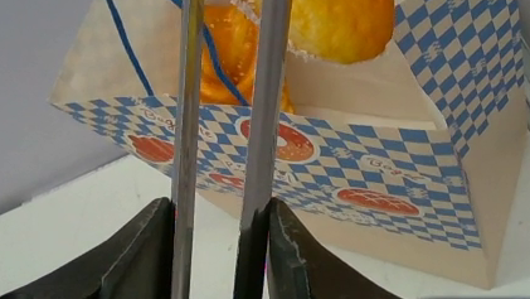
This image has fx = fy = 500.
[request] I want to know the distance between the gripper fingertips and the glossy orange roll at column 234, row 33.
[reply] 323mm
